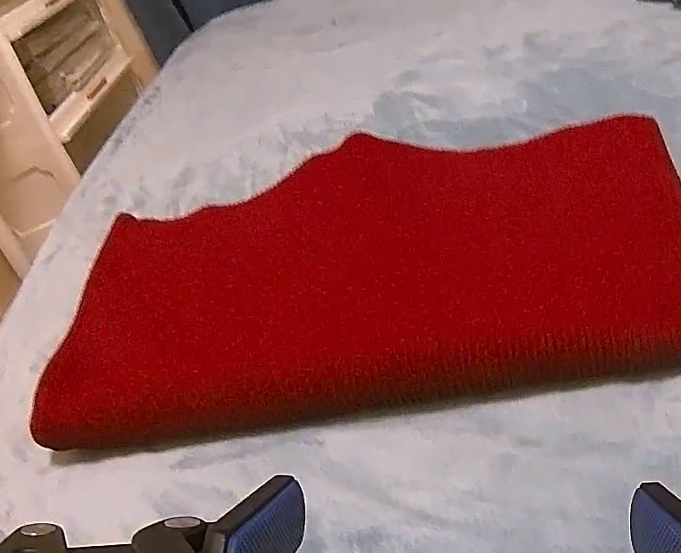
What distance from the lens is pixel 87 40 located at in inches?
55.14

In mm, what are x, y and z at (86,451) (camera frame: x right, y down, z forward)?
(-201, 128, 472)

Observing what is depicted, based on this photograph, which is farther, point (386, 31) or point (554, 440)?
point (386, 31)

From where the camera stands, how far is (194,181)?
79.1 cm

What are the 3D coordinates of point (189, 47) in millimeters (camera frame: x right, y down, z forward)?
(-344, -499, 1365)

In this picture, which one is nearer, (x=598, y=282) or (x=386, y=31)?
(x=598, y=282)

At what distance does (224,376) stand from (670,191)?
1.138 feet

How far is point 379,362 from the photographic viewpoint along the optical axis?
402 mm

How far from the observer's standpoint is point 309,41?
44.75 inches

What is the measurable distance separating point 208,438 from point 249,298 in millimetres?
109

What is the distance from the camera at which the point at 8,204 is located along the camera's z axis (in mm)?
1243

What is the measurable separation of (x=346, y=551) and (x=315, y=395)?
104 millimetres

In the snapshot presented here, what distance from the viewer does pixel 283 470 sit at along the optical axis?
0.400m

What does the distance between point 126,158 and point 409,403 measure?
0.705m

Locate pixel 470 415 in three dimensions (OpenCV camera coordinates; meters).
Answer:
(0.078, 0.084, 0.387)

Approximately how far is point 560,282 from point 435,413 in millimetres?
120

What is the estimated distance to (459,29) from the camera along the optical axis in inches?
37.82

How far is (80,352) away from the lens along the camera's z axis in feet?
1.612

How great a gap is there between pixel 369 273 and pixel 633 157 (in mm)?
236

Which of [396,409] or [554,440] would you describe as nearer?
[554,440]

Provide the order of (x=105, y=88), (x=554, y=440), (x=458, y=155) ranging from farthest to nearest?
(x=105, y=88) → (x=458, y=155) → (x=554, y=440)

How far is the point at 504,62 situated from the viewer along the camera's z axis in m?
0.799

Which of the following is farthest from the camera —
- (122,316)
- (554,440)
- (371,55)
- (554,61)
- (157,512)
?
(371,55)
